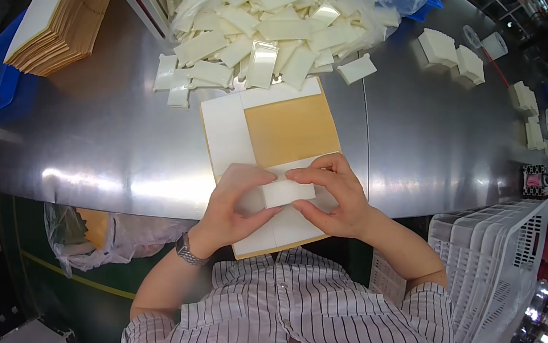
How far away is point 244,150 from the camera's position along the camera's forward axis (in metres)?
0.358

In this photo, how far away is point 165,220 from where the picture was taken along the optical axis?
74.3 centimetres

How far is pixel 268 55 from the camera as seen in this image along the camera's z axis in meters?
0.341

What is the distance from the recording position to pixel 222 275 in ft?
1.454

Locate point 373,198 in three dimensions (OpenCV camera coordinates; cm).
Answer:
(17.9, 4.9, 37.3)

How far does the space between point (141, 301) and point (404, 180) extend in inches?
20.76

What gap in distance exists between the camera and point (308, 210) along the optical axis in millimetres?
292

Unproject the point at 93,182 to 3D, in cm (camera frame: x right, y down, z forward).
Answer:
(-35.9, 2.1, 34.0)

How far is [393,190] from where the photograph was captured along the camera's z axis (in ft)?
1.232

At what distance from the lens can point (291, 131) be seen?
1.200 ft

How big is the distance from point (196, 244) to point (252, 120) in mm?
216

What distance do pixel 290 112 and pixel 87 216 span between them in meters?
1.074

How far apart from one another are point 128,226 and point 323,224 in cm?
60.6

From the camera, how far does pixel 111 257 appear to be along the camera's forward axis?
53.7 centimetres

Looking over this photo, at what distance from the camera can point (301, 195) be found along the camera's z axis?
30.5cm

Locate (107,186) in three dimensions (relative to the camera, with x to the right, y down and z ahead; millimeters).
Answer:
(-318, 29, 343)
